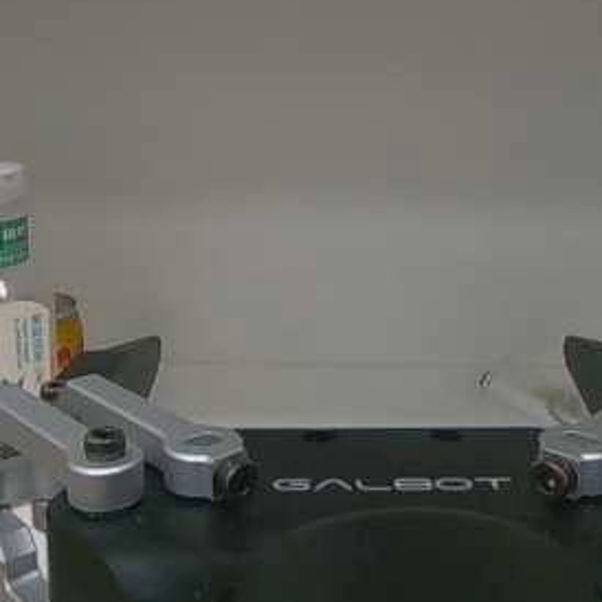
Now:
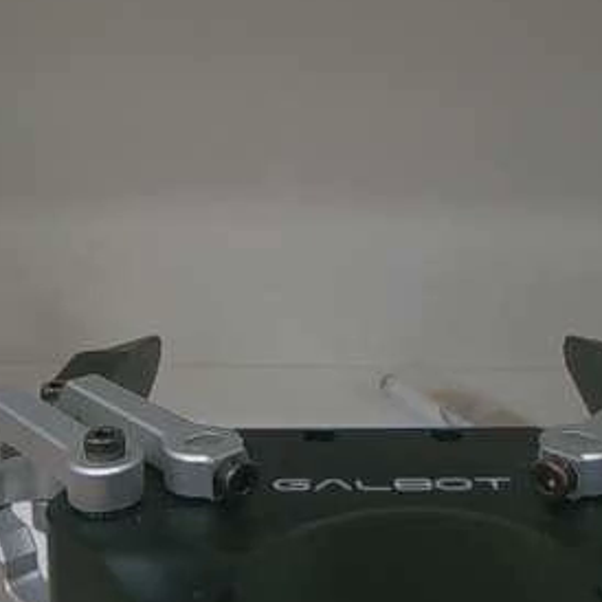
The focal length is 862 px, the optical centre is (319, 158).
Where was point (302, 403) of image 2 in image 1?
[402, 401]
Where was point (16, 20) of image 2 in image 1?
[116, 20]
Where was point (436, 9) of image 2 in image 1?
[534, 10]
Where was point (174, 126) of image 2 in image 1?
[272, 125]
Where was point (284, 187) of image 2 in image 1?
[380, 187]
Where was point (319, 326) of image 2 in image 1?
[412, 324]
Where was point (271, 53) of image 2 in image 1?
[370, 53]
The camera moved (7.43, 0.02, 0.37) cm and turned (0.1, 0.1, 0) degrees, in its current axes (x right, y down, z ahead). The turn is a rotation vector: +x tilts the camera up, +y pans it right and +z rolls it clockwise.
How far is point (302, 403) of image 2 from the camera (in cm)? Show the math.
Match in image 1: (402, 401)
Lens distortion: small
Without the rotation = (402, 401) rotated by (-0.1, -0.1, 0) degrees = (401, 403)
Shift in x = 401 − 302 = 99 px
Pixels from centre = 401 − 319 = 82 px
Depth = (focal length × move right − pixels from centre × move ahead) ÷ shift = (862 × 7.43 − 82 × 0.37) ÷ 99 = (6404.66 − 30.34) ÷ 99 = 6374.32 ÷ 99 = 64.4 cm
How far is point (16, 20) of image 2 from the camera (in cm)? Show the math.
Match in image 1: (116, 20)
Lens distortion: small
Without the rotation = (116, 20) rotated by (-0.1, -0.1, 0) degrees = (114, 21)
Shift in x = 114 − 16 = 98 px
Pixels from centre = 114 − 319 = -205 px
Depth = (focal length × move right − pixels from centre × move ahead) ÷ shift = (862 × 7.43 − (-205) × 0.37) ÷ 98 = (6404.66 − (-75.85)) ÷ 98 = 6480.51 ÷ 98 = 66.1 cm
